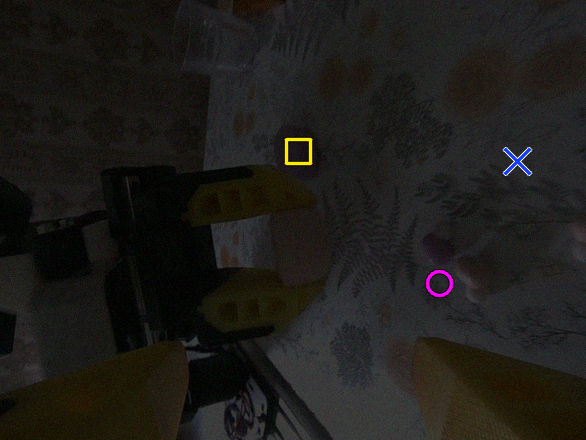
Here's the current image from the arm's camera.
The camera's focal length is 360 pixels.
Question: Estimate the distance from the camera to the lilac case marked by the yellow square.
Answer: approx. 331 mm

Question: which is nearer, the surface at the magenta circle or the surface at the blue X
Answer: the surface at the blue X

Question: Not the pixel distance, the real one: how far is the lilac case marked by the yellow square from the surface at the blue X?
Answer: approx. 186 mm

